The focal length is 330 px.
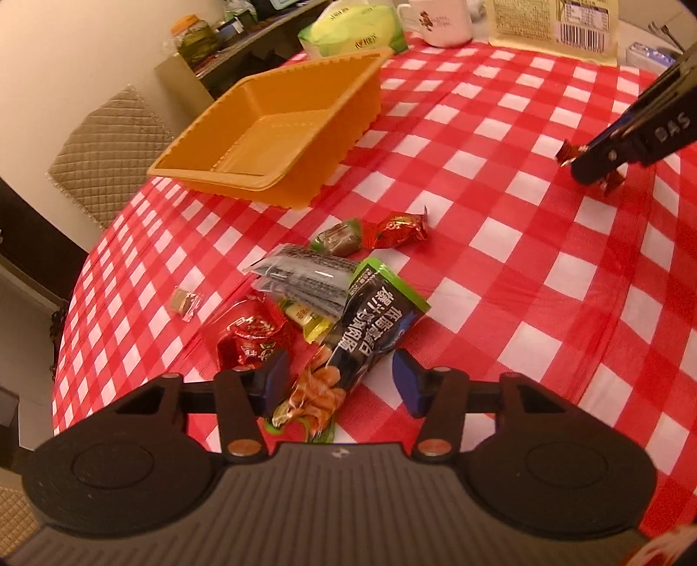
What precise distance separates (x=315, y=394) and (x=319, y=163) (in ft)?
0.62

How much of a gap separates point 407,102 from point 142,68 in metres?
1.20

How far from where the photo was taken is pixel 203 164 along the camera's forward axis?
0.41m

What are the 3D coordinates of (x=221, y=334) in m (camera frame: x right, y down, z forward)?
(-0.080, 0.039, 0.205)

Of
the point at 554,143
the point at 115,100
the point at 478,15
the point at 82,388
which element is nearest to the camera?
the point at 554,143

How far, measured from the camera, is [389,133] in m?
0.29

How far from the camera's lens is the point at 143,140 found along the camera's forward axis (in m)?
0.91

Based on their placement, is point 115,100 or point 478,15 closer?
point 478,15

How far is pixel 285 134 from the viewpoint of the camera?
382 mm

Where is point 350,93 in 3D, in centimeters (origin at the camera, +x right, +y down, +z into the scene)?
(0.8, -15.3, 24.3)

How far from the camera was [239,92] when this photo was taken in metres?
0.42

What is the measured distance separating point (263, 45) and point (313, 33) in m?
1.01

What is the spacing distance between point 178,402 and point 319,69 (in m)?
0.39

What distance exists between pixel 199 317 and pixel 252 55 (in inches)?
50.45

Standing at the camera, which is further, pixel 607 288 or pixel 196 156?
pixel 196 156

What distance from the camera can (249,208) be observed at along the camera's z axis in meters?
0.32

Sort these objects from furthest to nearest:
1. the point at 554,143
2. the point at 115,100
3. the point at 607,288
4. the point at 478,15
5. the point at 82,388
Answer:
the point at 115,100, the point at 478,15, the point at 82,388, the point at 554,143, the point at 607,288

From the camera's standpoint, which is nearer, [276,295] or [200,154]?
[276,295]

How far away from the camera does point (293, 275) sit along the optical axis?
202 millimetres

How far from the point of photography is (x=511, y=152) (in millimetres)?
227

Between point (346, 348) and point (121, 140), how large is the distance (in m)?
1.15

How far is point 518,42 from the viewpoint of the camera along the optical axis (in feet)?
1.00

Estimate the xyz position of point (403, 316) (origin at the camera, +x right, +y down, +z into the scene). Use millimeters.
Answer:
(33, 22, 169)
